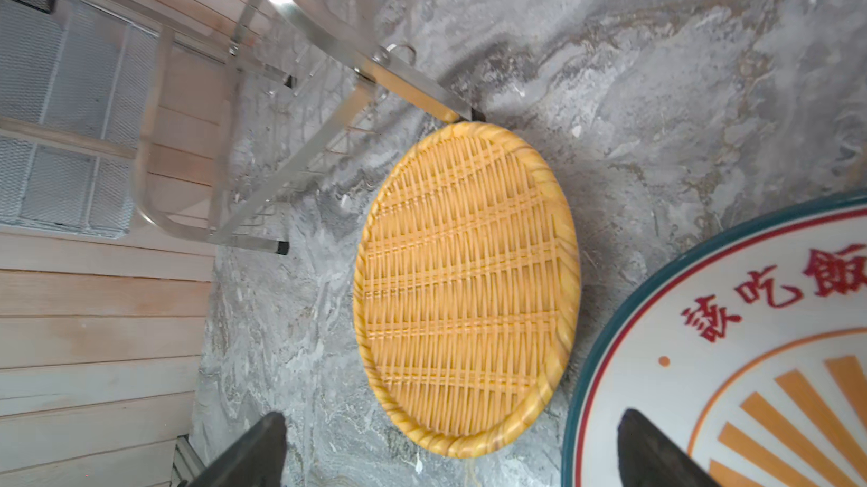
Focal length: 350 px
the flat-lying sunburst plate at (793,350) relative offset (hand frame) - 0.113 m right / 0.003 m up / 0.024 m forward
